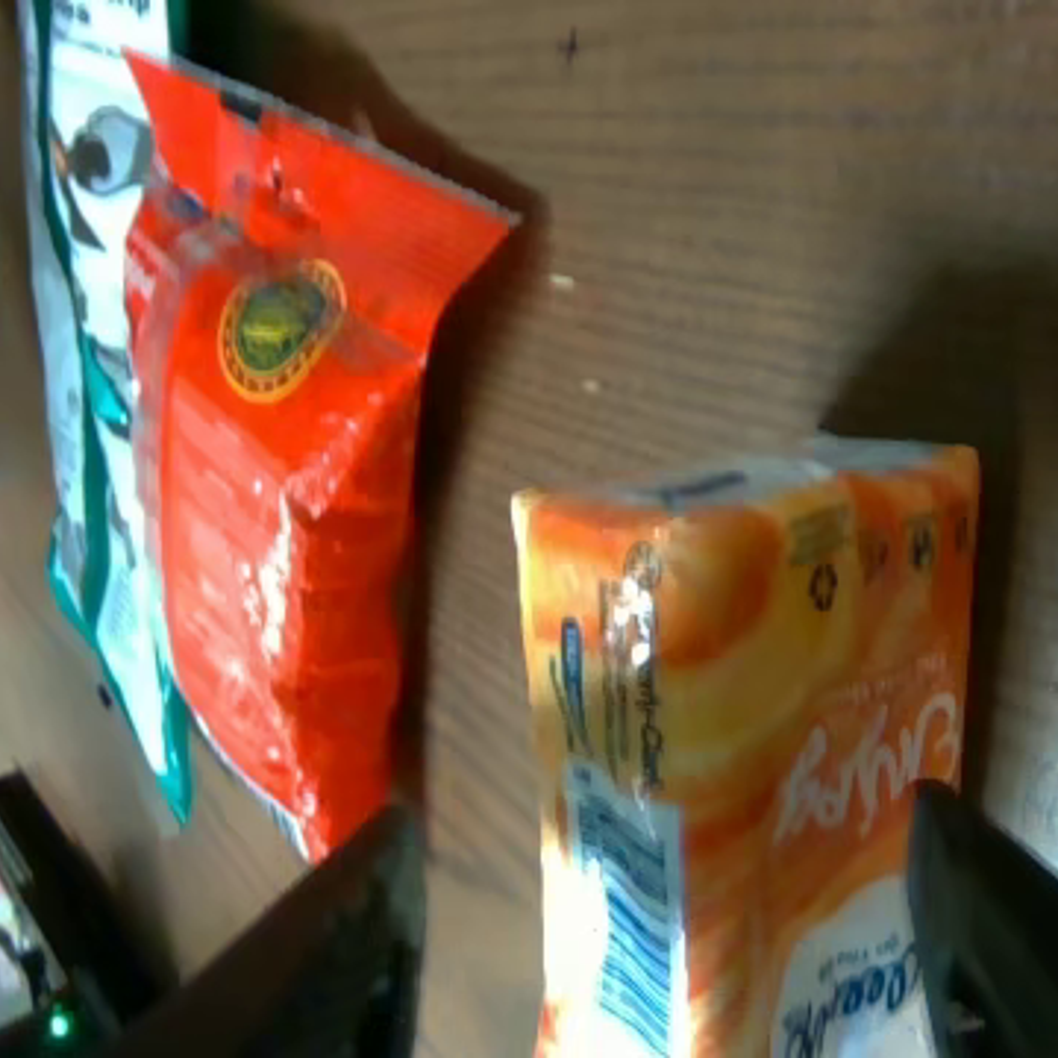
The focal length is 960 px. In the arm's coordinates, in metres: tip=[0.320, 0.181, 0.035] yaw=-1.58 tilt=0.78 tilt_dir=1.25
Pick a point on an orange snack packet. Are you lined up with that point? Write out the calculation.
Orange snack packet: at (745, 598)
Going straight down, the gripper lands at: (638, 874)
Gap right in the image ≈ 0.011 m
Gap up in the image ≈ 0.031 m
Image right, in the arm's axes = (cos(yaw), sin(yaw)) = (cos(-1.58), sin(-1.58)) = (-0.009, -1.000)
Image up, in the arm's axes = (-sin(yaw), cos(yaw)) = (1.000, -0.009)
Move = gap right × image right + gap up × image up = 0.011 × (-0.009, -1.000) + 0.031 × (1.000, -0.009) = (0.031, -0.011) m
New position = tip + move = (0.320, 0.181) + (0.031, -0.011) = (0.351, 0.170) m
Distance to move = √(0.031² + (-0.011)²) = 0.033 m
Lined up (within 0.02 m)? 0.033 ≥ 0.02, so no
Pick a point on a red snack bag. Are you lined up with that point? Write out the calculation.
Red snack bag: at (307, 248)
Going straight down, the gripper lands at: (638, 874)
Gap right in the image ≈ -0.113 m
Gap up in the image ≈ 0.067 m
Image right, in the arm's axes = (cos(yaw), sin(yaw)) = (cos(-1.58), sin(-1.58)) = (-0.009, -1.000)
Image up, in the arm's axes = (-sin(yaw), cos(yaw)) = (1.000, -0.009)
Move = gap right × image right + gap up × image up = -0.113 × (-0.009, -1.000) + 0.067 × (1.000, -0.009) = (0.068, 0.112) m
New position = tip + move = (0.320, 0.181) + (0.068, 0.112) = (0.388, 0.293) m
Distance to move = √(0.068² + 0.112²) = 0.131 m
Lined up (within 0.02 m)? 0.131 ≥ 0.02, so no
